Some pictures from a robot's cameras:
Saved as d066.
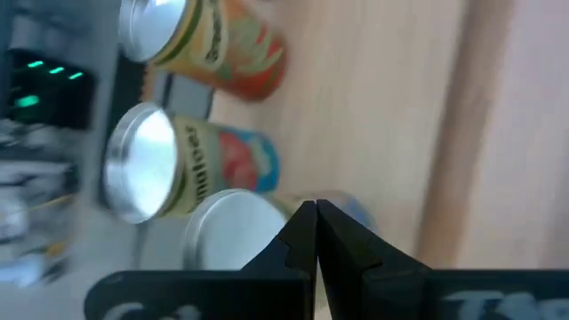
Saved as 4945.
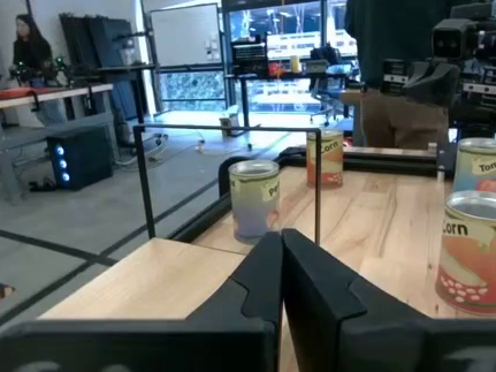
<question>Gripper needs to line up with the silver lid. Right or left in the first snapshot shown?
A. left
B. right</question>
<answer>A. left</answer>
